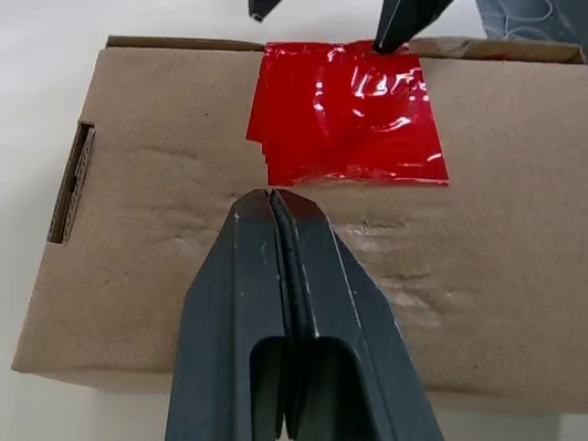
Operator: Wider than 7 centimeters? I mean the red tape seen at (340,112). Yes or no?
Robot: no
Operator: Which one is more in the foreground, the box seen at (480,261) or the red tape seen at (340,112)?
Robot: The box is closer.
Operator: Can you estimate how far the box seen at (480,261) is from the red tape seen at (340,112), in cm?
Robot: approx 5.1 centimeters
